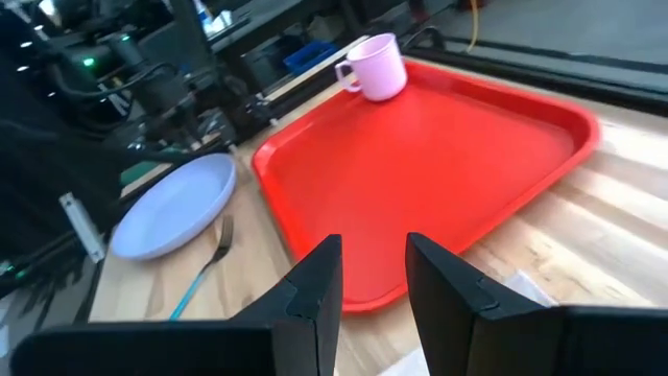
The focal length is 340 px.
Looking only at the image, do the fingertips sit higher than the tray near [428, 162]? no
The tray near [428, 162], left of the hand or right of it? right
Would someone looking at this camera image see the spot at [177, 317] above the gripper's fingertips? no
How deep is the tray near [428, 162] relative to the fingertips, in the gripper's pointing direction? around 13.1 in
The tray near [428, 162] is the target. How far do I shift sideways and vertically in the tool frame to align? right by 4.1 in; down by 2.7 in
